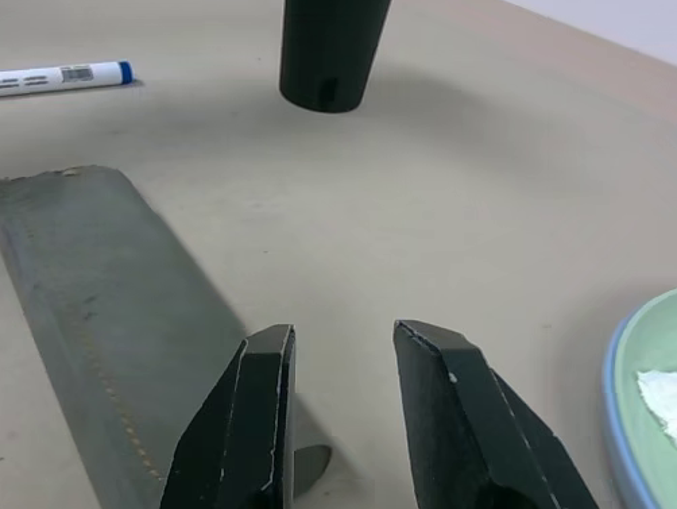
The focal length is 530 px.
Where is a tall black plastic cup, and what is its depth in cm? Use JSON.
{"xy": [337, 0], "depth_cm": 30.3}
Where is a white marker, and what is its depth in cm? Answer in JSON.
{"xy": [101, 74], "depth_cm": 32.8}
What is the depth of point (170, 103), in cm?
32.0
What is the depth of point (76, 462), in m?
0.15
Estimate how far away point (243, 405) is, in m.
0.07
